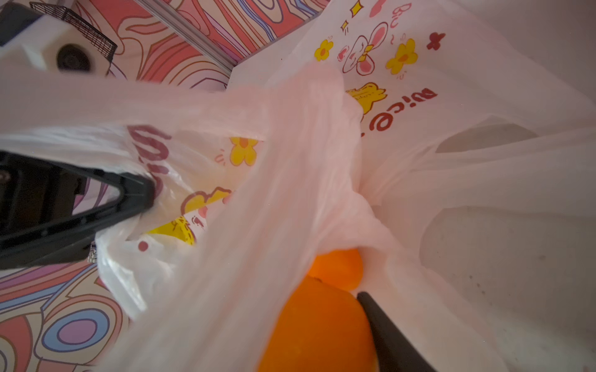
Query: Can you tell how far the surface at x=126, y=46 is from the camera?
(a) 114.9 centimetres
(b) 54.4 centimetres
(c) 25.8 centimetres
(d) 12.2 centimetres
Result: (b)
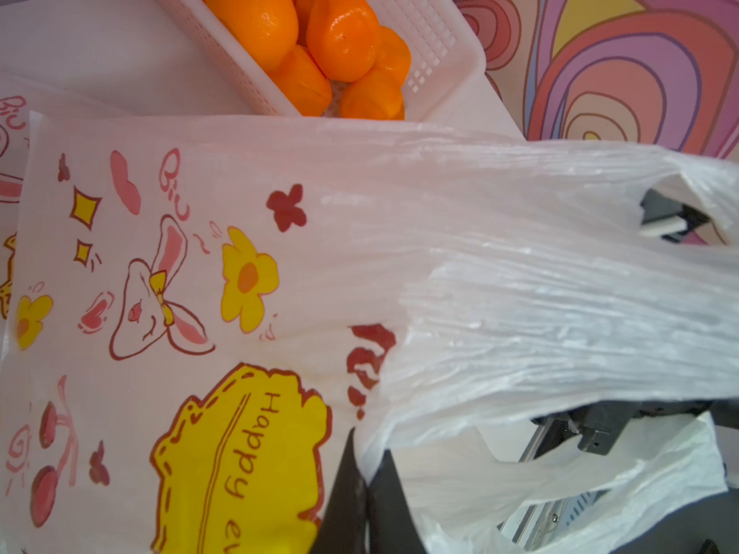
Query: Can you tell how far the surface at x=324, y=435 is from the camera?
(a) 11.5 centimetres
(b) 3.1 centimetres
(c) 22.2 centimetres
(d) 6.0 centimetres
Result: (a)
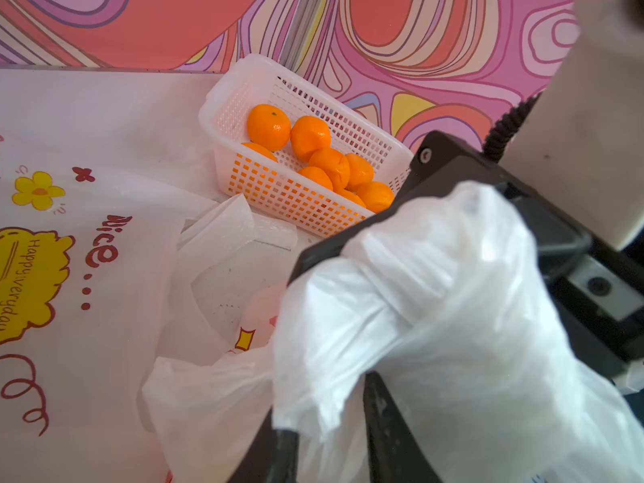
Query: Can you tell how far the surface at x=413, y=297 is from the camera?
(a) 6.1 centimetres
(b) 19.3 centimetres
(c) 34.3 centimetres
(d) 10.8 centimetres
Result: (a)
